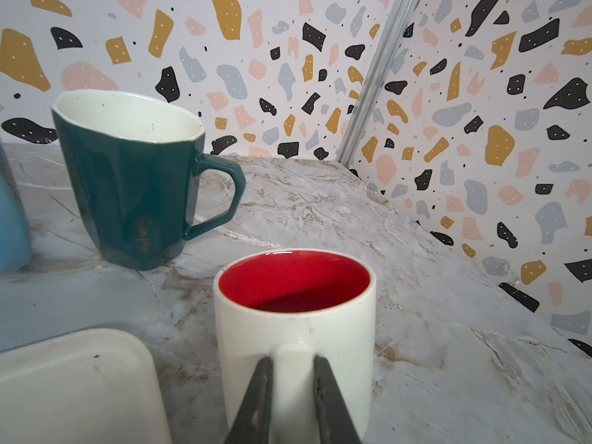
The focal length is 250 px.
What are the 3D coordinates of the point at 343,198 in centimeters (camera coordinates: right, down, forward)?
(8.6, -3.9, 45.1)

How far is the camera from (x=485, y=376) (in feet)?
0.747

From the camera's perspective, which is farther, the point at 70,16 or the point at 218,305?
the point at 70,16

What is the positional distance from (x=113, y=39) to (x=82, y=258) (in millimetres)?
276

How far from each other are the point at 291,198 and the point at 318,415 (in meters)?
0.332

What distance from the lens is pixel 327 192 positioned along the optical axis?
44.4 cm

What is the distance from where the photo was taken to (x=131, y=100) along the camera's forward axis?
196 millimetres

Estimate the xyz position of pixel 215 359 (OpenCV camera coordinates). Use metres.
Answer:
(-0.056, 0.089, 0.169)

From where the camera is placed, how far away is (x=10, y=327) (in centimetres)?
15.0

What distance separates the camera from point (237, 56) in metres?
0.409

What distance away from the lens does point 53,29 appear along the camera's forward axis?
0.293m

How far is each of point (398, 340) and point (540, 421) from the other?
0.431 feet

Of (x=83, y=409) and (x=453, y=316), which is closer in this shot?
(x=83, y=409)

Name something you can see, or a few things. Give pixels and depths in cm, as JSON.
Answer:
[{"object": "mug", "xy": [294, 330], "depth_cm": 9.3}]

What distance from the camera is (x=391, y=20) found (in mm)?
517

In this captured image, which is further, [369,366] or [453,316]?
[453,316]

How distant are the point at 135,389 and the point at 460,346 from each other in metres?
0.285

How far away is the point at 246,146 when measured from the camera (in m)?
0.501
